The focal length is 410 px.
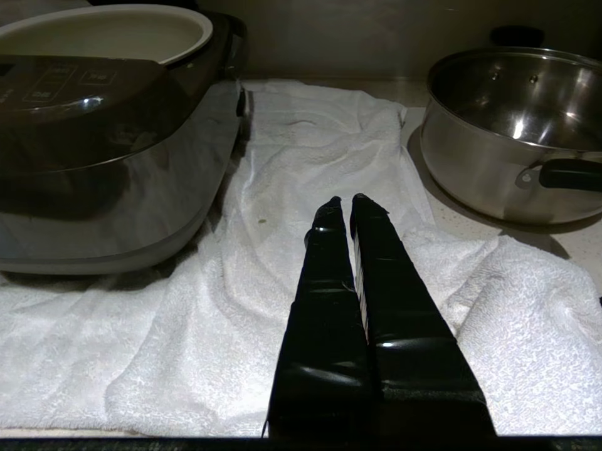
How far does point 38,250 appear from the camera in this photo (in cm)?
33.4

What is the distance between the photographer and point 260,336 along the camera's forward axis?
0.34 m

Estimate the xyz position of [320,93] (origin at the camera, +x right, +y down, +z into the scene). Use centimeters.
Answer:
(3.0, -20.4, 61.9)

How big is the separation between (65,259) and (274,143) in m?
0.29

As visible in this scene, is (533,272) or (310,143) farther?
(310,143)

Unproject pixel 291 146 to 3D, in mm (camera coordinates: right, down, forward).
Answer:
(-14, -105, 531)

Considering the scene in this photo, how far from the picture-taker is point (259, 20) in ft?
2.02

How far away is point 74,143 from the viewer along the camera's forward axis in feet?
0.88

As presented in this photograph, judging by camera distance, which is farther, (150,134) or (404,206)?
(404,206)

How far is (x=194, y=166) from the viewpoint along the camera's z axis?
34.6 centimetres

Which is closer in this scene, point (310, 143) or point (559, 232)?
point (559, 232)

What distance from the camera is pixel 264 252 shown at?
0.41 meters

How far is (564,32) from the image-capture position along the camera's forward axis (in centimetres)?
57.4

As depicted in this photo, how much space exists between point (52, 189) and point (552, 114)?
1.848 ft

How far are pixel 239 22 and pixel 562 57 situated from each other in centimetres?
41.3

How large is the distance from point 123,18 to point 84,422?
45.3 centimetres

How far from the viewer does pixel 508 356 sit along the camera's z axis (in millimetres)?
257
